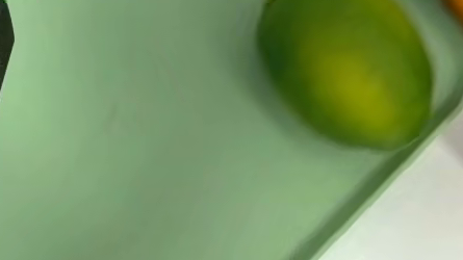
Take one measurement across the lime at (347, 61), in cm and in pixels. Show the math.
Physical size ≈ 6.0 cm
Edges: (281, 95), (414, 28)
Size in pixels = √((414 - 281)² + (95 - 28)²) = 149 px
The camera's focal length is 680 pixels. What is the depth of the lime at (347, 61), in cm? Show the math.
Depth = focal length × physical size / size in pixels = 680 × 6.0 / 149 = 27.4 cm
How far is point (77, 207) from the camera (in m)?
0.297
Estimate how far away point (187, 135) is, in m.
0.310
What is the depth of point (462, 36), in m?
0.330
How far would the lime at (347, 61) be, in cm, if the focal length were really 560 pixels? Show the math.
Depth = focal length × physical size / size in pixels = 560 × 6.0 / 149 = 22.6 cm
